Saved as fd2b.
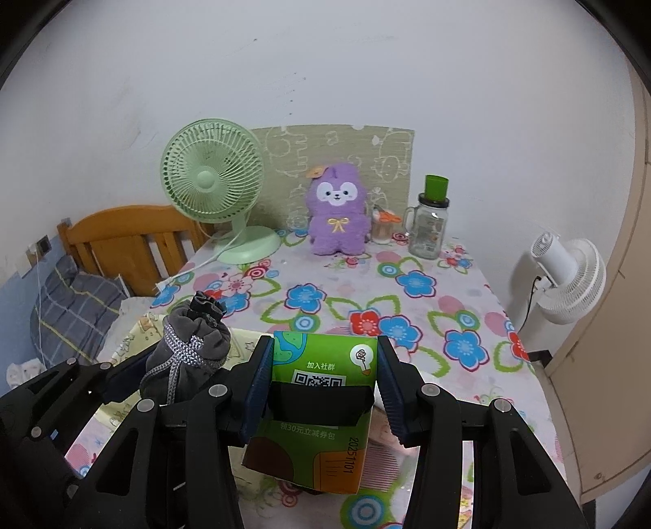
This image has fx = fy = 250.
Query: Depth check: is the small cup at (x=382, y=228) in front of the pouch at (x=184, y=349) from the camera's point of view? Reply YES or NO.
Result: NO
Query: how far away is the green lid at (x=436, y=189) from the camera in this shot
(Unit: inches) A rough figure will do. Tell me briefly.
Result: Somewhere near 18 inches.
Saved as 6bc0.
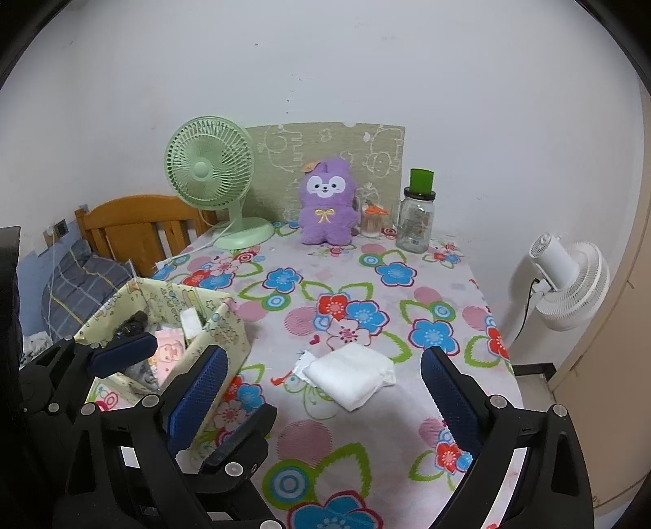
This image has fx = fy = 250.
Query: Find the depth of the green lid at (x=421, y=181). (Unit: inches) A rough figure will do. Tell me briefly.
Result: Estimated at 19 inches.
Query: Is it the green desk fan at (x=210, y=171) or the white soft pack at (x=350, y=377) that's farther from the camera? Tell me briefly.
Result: The green desk fan is the farther one.
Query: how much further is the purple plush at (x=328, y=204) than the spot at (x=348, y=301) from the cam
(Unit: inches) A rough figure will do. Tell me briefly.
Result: Around 5 inches deeper.
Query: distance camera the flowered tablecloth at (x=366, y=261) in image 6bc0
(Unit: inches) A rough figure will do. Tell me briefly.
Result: 21 inches from the camera.
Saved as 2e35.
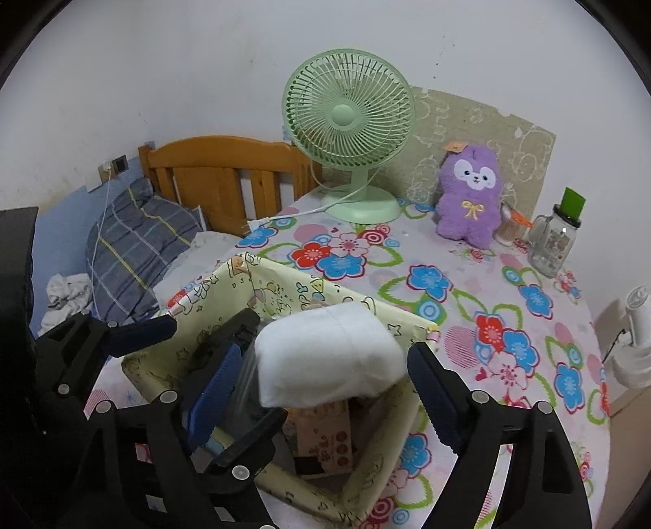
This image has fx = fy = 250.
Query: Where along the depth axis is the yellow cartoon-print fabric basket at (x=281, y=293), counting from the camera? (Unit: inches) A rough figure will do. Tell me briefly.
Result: I'd estimate 9 inches.
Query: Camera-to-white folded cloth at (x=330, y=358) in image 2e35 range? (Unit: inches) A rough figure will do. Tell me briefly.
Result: 6 inches from the camera.
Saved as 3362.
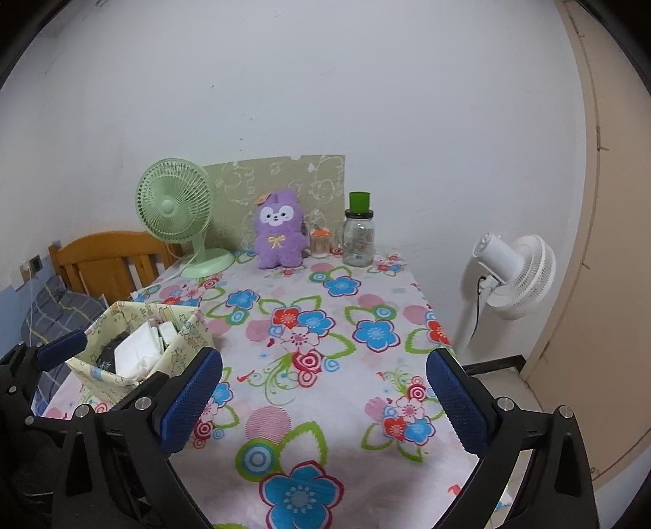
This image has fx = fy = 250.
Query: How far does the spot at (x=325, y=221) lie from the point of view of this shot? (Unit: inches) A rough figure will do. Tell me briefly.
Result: Close to 29 inches.
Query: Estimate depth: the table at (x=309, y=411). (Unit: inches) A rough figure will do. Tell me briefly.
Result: 11 inches.
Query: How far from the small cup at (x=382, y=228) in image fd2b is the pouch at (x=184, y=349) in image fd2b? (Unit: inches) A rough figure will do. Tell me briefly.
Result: roughly 22 inches
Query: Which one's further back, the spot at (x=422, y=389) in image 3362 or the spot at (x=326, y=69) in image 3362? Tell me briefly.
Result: The spot at (x=326, y=69) in image 3362, I'd say.
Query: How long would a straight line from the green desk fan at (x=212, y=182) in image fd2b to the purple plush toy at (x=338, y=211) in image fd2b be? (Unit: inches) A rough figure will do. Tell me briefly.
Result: ~11 inches
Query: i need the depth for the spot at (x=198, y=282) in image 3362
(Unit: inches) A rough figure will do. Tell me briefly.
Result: Its depth is about 24 inches.
